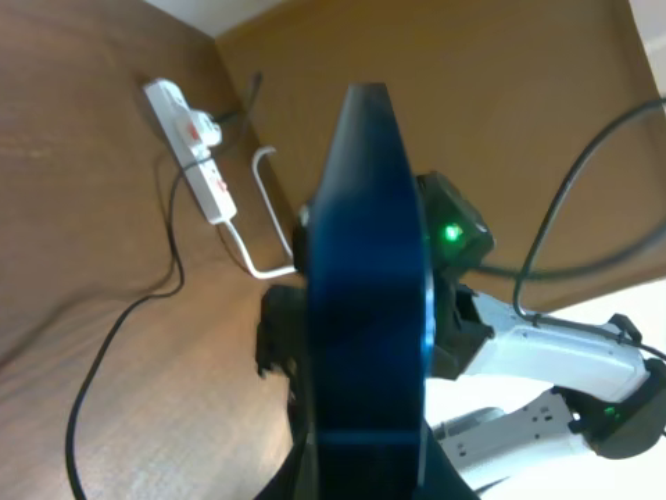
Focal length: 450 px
Which sits in front relative to the camera, the point at [279, 92] or the point at [42, 317]? the point at [42, 317]
What's the front-to-back distance from the point at [400, 460] to the point at [38, 347], relative to the camera? ~27.6 centimetres
What's the camera's distance to the point at [654, 397]? ~38.6 centimetres
Is the point at [261, 46] or is the point at [142, 472] the farther one from the camera? the point at [261, 46]
Distance from the point at [400, 460] to the point at [42, 317]? ~36.7 centimetres
Please give distance of the point at [279, 92] from the point at [38, 347]. ~76.9 centimetres
